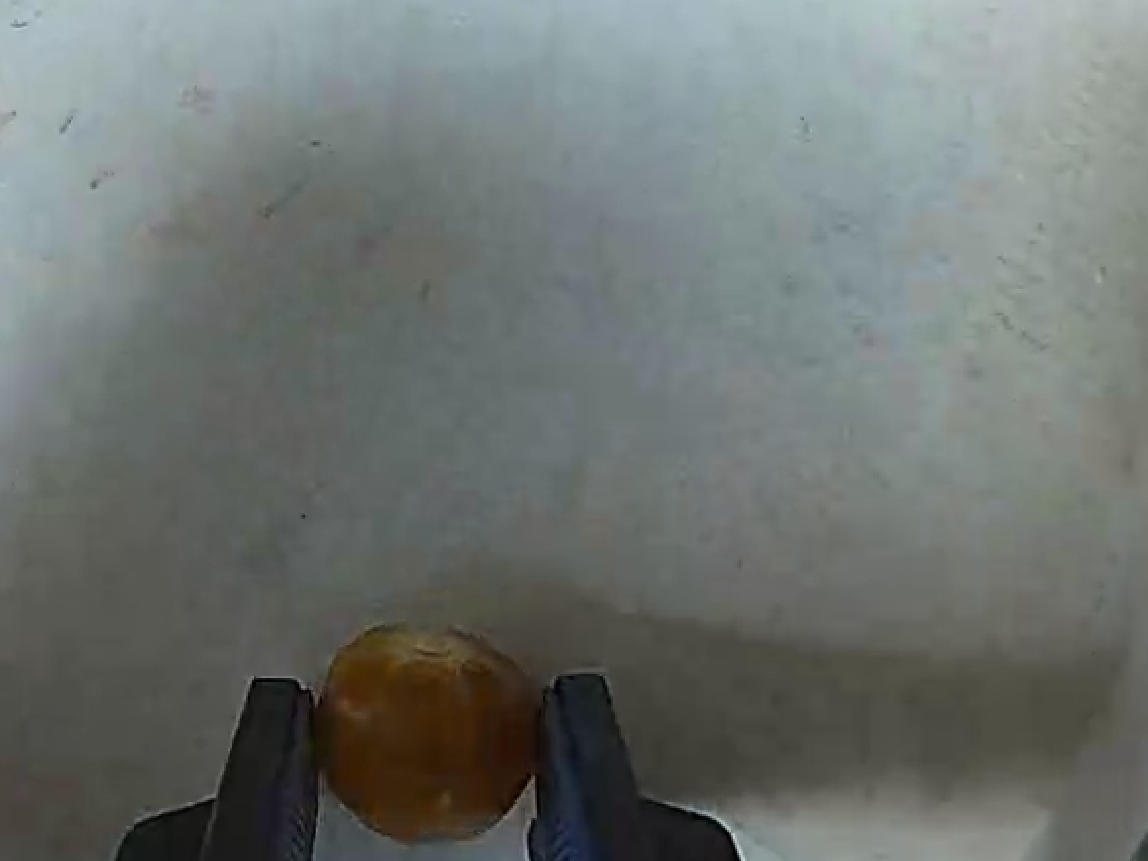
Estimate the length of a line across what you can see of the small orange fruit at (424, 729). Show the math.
Real span ~ 2.3 cm
Opposite edges: (417, 845), (431, 627)
Span in the image = sqrt((431 - 417)**2 + (845 - 627)**2) = 218 px
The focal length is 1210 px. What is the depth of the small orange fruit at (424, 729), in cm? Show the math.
Distance = focal length * real span / span in the image = 1210 * 2.3 / 218 = 12.8 cm
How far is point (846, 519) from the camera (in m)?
0.133
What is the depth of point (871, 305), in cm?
14.2
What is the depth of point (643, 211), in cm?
15.1
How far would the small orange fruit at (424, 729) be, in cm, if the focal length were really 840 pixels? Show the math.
Distance = focal length * real span / span in the image = 840 * 2.3 / 218 = 8.9 cm
